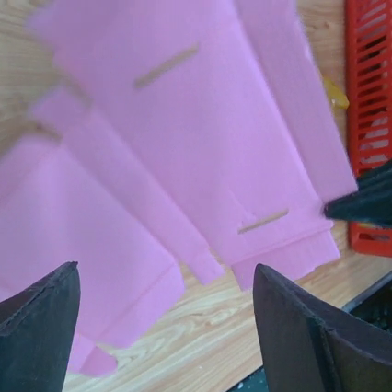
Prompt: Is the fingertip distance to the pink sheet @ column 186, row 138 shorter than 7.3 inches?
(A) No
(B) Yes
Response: B

